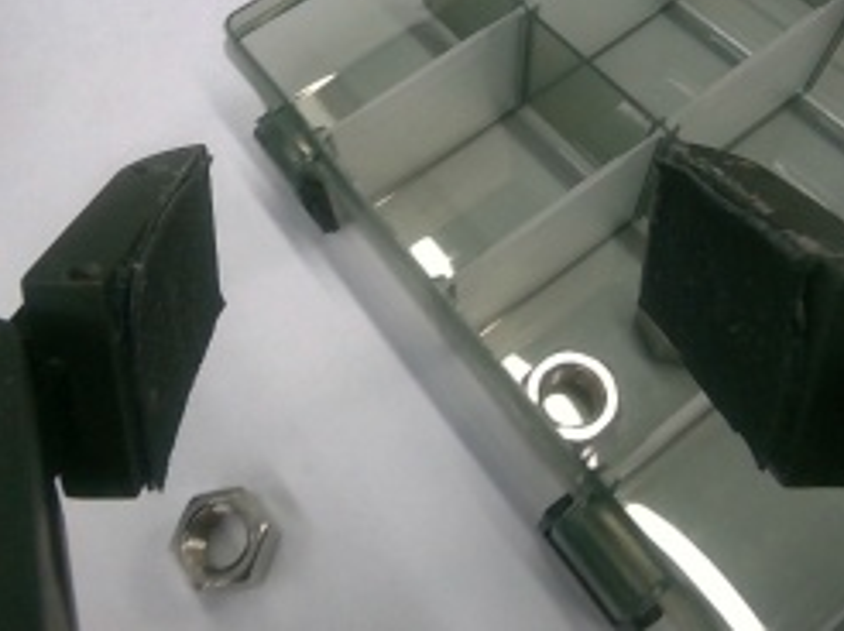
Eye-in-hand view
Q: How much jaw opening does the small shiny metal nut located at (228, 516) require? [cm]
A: 2.3 cm
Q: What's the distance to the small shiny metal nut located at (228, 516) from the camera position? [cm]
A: 17.7 cm
